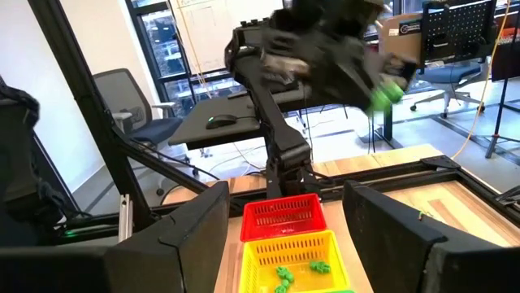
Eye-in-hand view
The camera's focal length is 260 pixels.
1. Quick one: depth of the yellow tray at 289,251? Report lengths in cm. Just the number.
45.3
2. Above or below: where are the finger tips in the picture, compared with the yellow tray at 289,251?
above
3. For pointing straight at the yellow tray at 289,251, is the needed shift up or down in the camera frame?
down
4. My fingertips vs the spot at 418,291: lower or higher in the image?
higher
